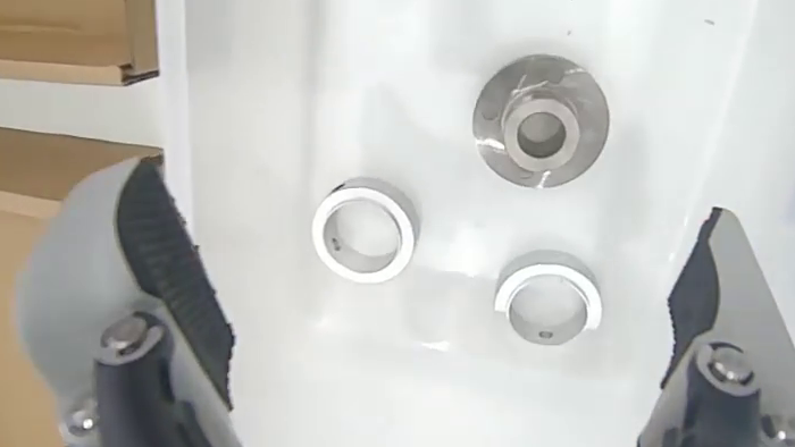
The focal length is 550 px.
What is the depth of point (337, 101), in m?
0.245
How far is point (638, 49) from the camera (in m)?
0.216
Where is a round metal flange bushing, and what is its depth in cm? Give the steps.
Location: (543, 119)
Opposite edges: (493, 169), (589, 74)
Size in the image = sqrt((589 - 493)^2 + (169 - 74)^2) = 135 px
Physical size: about 5.4 cm
Depth = focal length * physical size / size in the image = 550 * 5.4 / 135 = 22.0 cm
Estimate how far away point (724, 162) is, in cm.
22.6
